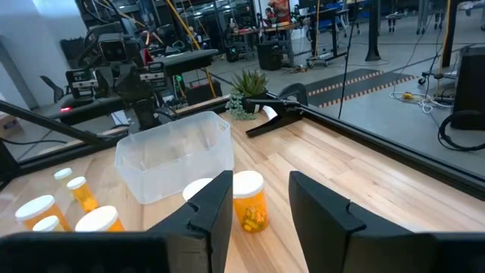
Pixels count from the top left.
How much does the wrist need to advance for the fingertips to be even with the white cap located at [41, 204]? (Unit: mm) 194 millimeters.
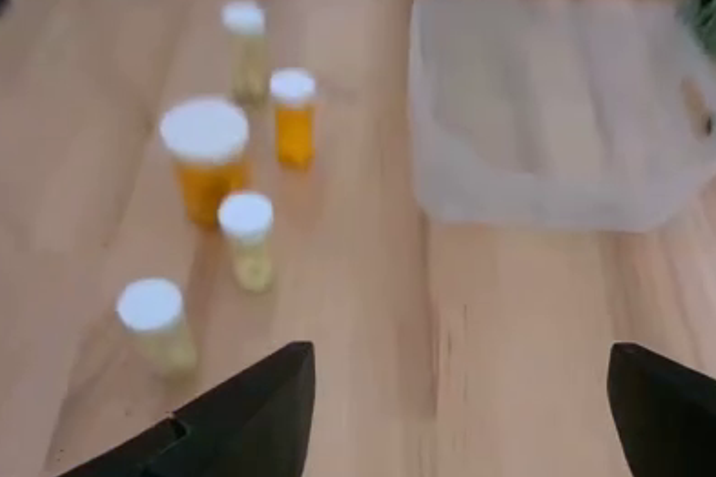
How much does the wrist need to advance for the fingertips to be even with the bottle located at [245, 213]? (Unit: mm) 183 millimeters.
